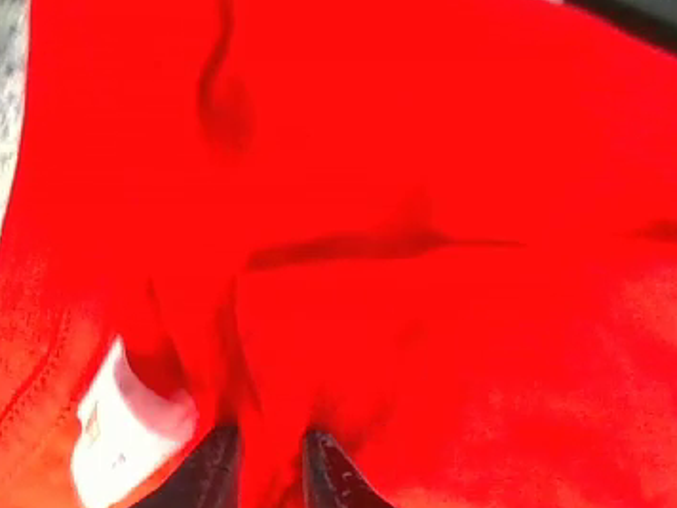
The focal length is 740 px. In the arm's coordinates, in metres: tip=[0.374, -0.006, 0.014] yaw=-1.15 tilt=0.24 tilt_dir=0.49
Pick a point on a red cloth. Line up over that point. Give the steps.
Red cloth: pixel (375, 196)
Where the gripper would land: (269, 453)
Gap right in the image ~ 0.015 m
Gap up in the image ~ 0.056 m
Image right, in the arm's axes = (cos(yaw), sin(yaw)) = (cos(-1.15), sin(-1.15)) = (0.408, -0.913)
Image up, in the arm's axes = (-sin(yaw), cos(yaw)) = (0.913, 0.408)
Move = gap right * image right + gap up * image up = 0.015 * (0.408, -0.913) + 0.056 * (0.913, 0.408) = (0.057, 0.009) m
New position = tip + move = (0.374, -0.006) + (0.057, 0.009) = (0.431, 0.003) m
Distance to move = sqrt(0.057**2 + 0.009**2) = 0.058 m
Lined up to begin with (within 0.02 m)? 0.058 >= 0.02, so no
